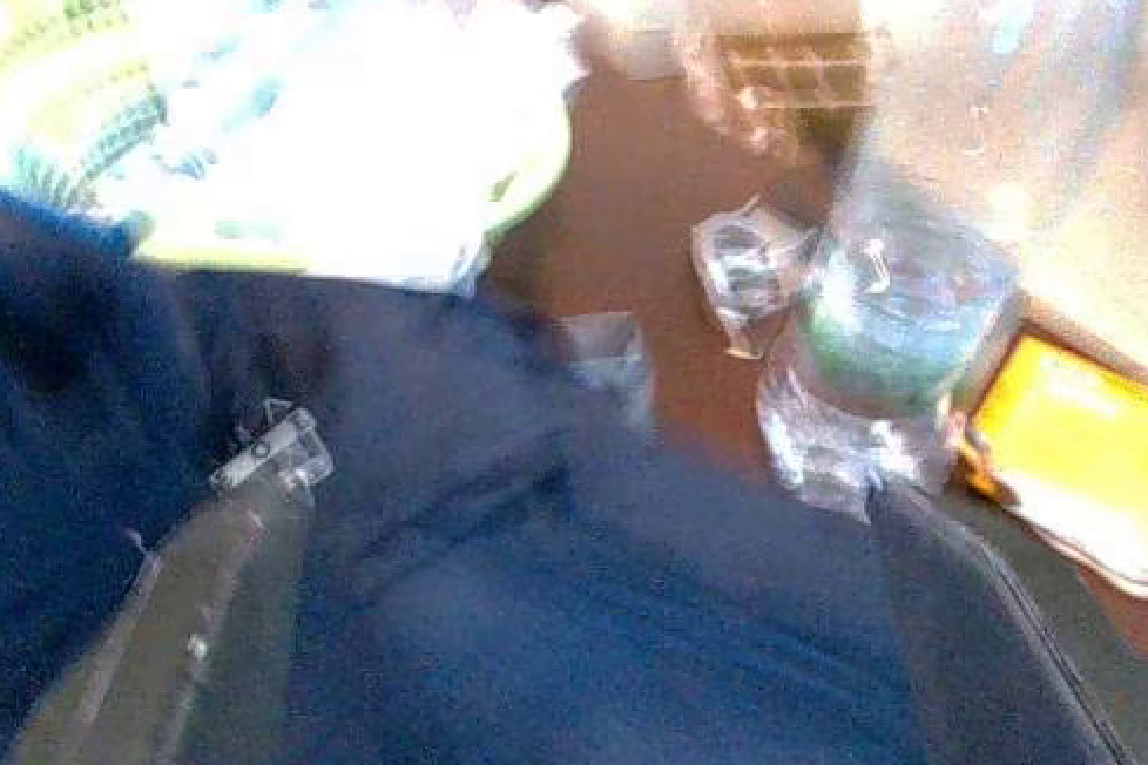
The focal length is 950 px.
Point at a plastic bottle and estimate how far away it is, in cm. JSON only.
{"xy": [855, 343], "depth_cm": 33.1}
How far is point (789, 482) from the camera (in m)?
0.365
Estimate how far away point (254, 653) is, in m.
0.082
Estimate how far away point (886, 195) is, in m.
0.307
